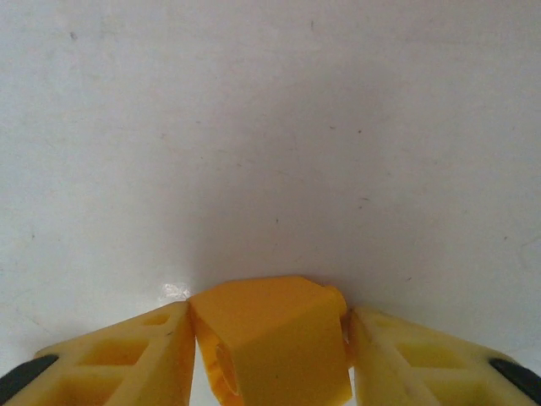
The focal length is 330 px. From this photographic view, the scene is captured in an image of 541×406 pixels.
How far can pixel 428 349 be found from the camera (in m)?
0.071

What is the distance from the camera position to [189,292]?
102 millimetres

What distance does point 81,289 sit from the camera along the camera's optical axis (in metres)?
0.109

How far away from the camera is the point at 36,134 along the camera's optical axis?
3.83 inches

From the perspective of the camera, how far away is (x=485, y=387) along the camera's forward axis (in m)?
0.058

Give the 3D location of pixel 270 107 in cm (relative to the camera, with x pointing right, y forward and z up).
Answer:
(0.0, 8.4, 2.4)

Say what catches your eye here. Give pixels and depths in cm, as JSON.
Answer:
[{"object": "white table", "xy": [270, 101], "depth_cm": 8.4}]

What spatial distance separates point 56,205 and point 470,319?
0.125 m

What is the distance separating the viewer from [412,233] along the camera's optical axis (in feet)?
0.282

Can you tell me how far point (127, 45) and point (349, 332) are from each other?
0.321ft

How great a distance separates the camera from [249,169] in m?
0.089

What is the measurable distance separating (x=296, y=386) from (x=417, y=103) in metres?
0.072

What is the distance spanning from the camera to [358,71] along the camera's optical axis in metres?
0.079

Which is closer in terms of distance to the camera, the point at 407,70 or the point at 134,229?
the point at 407,70

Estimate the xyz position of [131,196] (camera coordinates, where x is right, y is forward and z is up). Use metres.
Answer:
(-0.040, 0.097, 0.002)

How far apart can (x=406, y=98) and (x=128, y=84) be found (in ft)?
0.234
